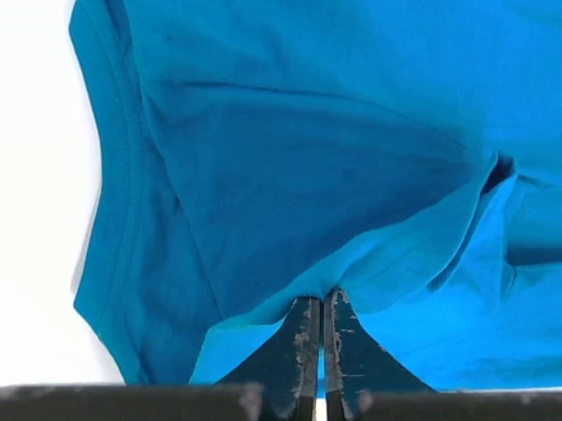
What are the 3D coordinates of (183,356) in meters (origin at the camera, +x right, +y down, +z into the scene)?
(-0.054, 0.082, 0.281)

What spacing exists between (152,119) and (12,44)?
7.2cm

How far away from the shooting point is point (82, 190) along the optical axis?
0.873 feet

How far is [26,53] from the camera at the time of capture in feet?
0.826

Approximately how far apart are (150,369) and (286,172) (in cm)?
13.4

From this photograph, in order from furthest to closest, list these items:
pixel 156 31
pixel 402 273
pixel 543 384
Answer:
pixel 543 384 > pixel 156 31 > pixel 402 273

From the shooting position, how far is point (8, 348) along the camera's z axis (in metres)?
0.284

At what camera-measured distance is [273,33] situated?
24.9 cm

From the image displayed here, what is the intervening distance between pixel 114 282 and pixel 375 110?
0.164 metres

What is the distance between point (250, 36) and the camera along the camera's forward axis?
0.249 m

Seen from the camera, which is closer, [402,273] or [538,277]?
[402,273]

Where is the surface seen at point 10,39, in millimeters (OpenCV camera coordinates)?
(-126, -80, 250)

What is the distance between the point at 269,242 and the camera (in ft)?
0.882

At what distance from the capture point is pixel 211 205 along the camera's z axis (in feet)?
0.871

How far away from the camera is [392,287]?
18.0 centimetres

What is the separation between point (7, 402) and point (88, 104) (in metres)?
0.243

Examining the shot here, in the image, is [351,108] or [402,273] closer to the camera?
[402,273]
